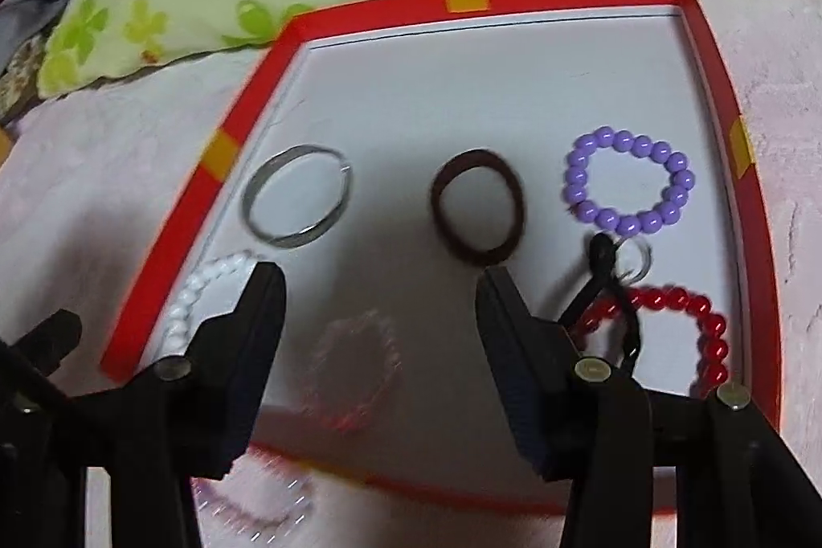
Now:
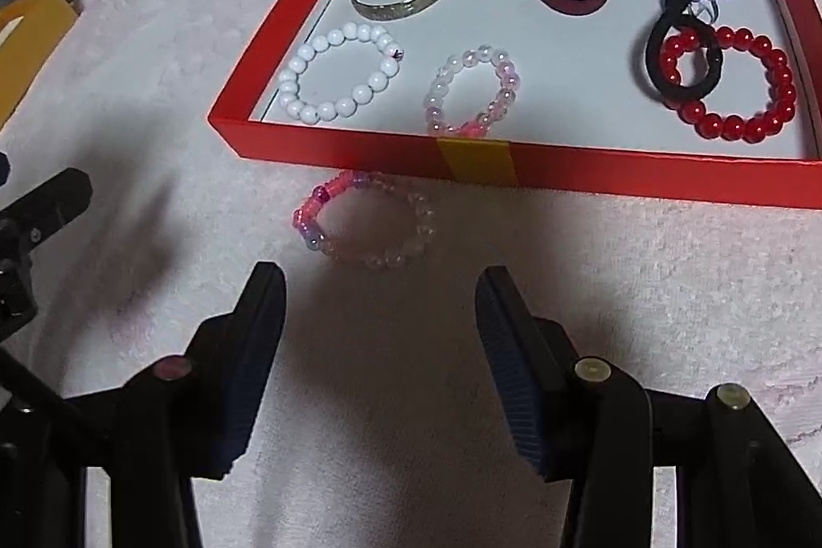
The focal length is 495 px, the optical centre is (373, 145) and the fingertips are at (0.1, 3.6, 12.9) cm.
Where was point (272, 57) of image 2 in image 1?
[161, 289]
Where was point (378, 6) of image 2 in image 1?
[269, 236]
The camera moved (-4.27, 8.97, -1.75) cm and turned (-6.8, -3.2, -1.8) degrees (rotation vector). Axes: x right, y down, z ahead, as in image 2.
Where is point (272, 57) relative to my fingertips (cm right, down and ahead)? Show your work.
Same point in image 1: (161, 289)
Lens distortion: too large to triangulate
Depth ≈ 26.2 cm
Right of the camera ≈ -5.5 cm
Down from the camera ≈ -4.8 cm
Offset = (right, down, depth) - fingertips = (-5.5, -4.8, 26.2) - (0.1, 3.6, 12.9) = (-5.6, -8.4, 13.3) cm
Between the fingers? no
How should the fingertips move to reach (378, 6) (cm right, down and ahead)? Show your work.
Same point in image 1: (269, 236)
Lens distortion: small
Without the rotation = (269, 236) rotated by (6.8, 3.2, 1.8) degrees = (297, 173)
Disparity in y = 173 - 6 = 167 px
Pixels from centre = 173 - 145 = 28 px
Depth = (focal length · move down - pixels from centre · move ahead) / disparity = (495 · 8.97 - 28 · (-1.75)) / 167 = (4440.15 - (-49)) / 167 = 4489.15 / 167 = 26.9 cm
Right of the camera ≈ 0.3 cm
Down from the camera ≈ -7.8 cm
Offset = (right, down, depth) - fingertips = (0.3, -7.8, 26.9) - (0.1, 3.6, 12.9) = (0.2, -11.4, 14.0) cm
Between the fingers? no
